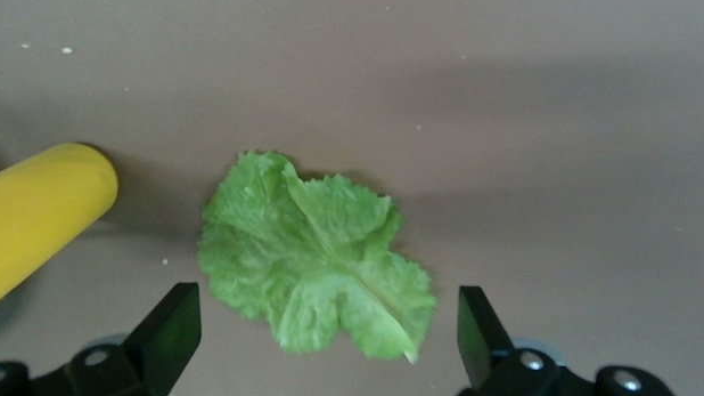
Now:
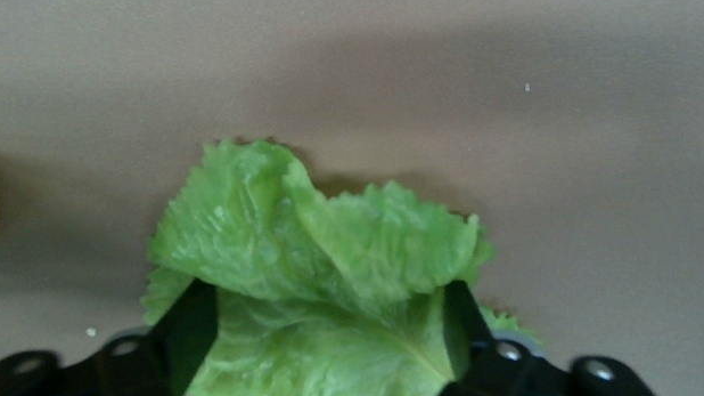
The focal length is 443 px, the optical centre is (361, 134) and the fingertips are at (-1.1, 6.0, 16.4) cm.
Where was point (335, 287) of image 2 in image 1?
[309, 236]
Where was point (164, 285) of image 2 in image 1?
[211, 233]
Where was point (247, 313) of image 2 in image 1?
[260, 249]
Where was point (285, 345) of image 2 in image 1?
[280, 270]
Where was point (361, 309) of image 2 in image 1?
[324, 249]
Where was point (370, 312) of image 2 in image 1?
[329, 250]
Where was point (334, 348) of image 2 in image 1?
[308, 272]
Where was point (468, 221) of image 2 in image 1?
[383, 197]
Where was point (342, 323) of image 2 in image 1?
[314, 257]
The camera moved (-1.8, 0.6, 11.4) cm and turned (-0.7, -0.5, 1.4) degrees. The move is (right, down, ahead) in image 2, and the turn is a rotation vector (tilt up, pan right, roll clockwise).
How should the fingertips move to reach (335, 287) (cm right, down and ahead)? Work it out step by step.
Match in image 1: (309, 236)
Lens distortion: small
Without the rotation = (309, 236) rotated by (0.7, 0.5, -1.4) degrees = (315, 231)
Shift in y = 231 - 287 = -56 px
Pixels from centre = 231 - 134 = 97 px
Depth = (focal length · move down - pixels from centre · move ahead) / shift = (443 · 0.6 - 97 · 11.4) / (-56) = (265.8 - 1105.8) / (-56) = -840 / (-56) = 15.0 cm
Right of the camera = (x - centre x) · depth / focal length = (335 - 361) · 15.0 / 443 = -0.9 cm
Down from the camera = (y - centre y) · depth / focal length = (287 - 134) · 15.0 / 443 = 5.2 cm
From the fingertips = (right, down, depth) - fingertips = (-0.9, 5.2, 15.0) - (-1.1, 6.0, 16.4) = (0.2, -0.8, -1.4) cm
Between the fingers? yes
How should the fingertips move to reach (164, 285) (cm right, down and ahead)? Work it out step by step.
Match in image 1: (211, 233)
Lens distortion: small
Without the rotation = (211, 233) rotated by (0.7, 0.5, -1.4) degrees = (218, 231)
Shift in x = 218 - 164 = 54 px
Pixels from centre = 218 - 361 = -143 px
Depth = (focal length · move right - pixels from centre · move ahead) / shift = (443 · (-1.8) - (-143) · 11.4) / 54 = (-797.4 - (-1630.2)) / 54 = 832.8 / 54 = 15.4 cm
Right of the camera = (x - centre x) · depth / focal length = (164 - 361) · 15.4 / 443 = -6.8 cm
Down from the camera = (y - centre y) · depth / focal length = (285 - 134) · 15.4 / 443 = 5.2 cm
From the fingertips = (right, down, depth) - fingertips = (-6.8, 5.2, 15.4) - (-1.1, 6.0, 16.4) = (-5.7, -0.8, -1.0) cm
Between the fingers? no
